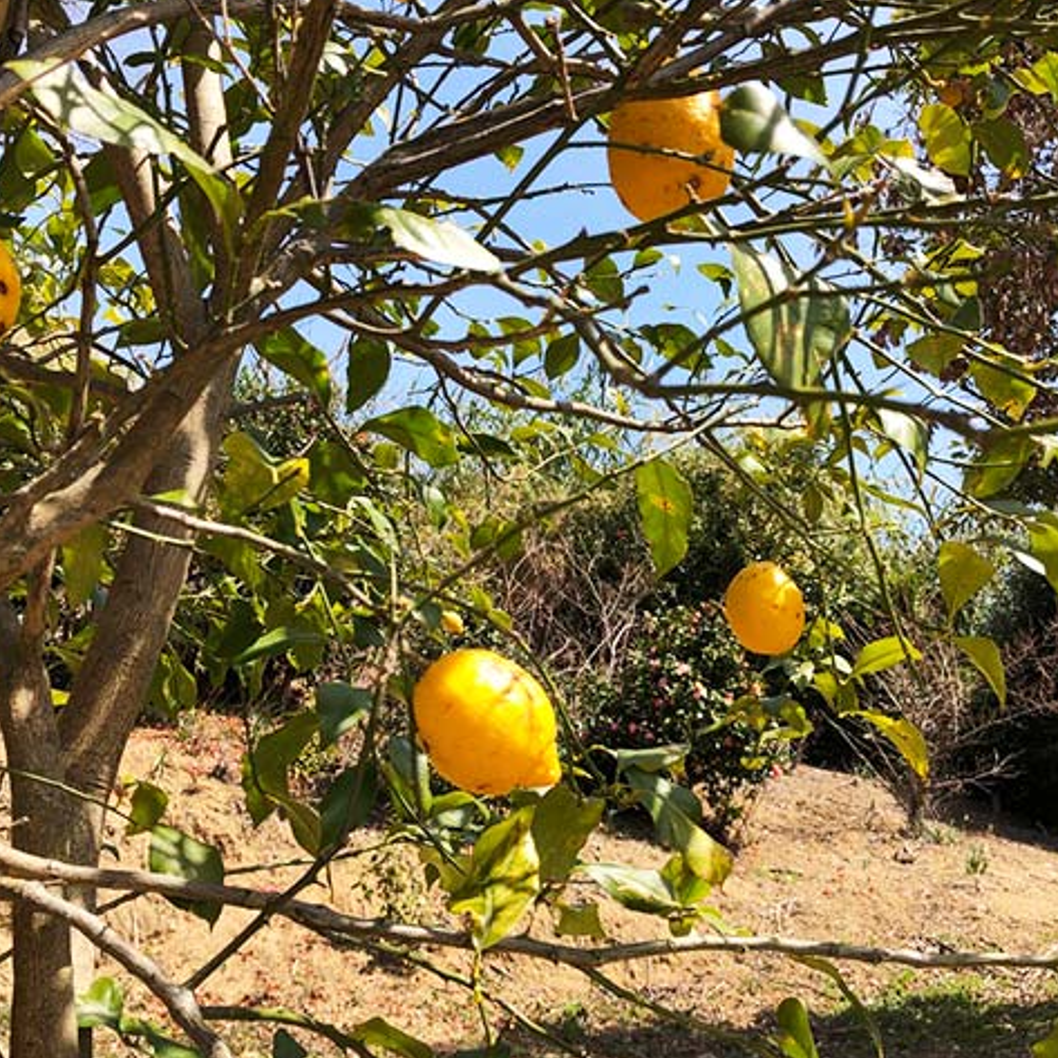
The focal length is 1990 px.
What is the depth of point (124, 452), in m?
1.094
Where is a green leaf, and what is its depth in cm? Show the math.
Location: (124, 128)
Opposite edges: (14, 61), (242, 206)
Size in pixels = sqrt((242 - 14)^2 + (206 - 61)^2) = 270 px
True size: about 11.8 cm
Distance from the camera = focal length * true size / size in pixels = 1990 * 11.8 / 270 = 87.0 cm
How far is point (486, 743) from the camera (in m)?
1.181
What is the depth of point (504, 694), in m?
1.196
